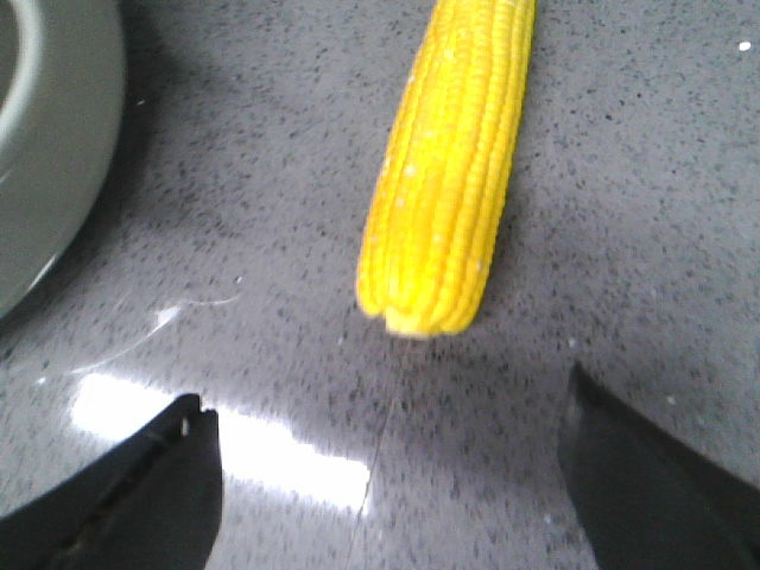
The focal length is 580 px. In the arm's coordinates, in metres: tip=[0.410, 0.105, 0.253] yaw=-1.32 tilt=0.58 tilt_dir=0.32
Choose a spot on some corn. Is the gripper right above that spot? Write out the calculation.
Corn: at (439, 198)
Going straight down, the gripper lands at: (405, 416)
Gap right in the image ~ 0.017 m
Gap up in the image ~ 0.078 m
Image right, in the arm's axes = (cos(yaw), sin(yaw)) = (cos(-1.32), sin(-1.32)) = (0.248, -0.969)
Image up, in the arm's axes = (-sin(yaw), cos(yaw)) = (0.969, 0.248)
Move = gap right * image right + gap up * image up = 0.017 * (0.248, -0.969) + 0.078 * (0.969, 0.248) = (0.080, 0.003) m
Target = tip + move = (0.410, 0.105) + (0.080, 0.003) = (0.490, 0.108) m
Length of the move = sqrt(0.080**2 + 0.003**2) = 0.080 m
Lined up (within 0.02 m)? 0.080 >= 0.02, so no
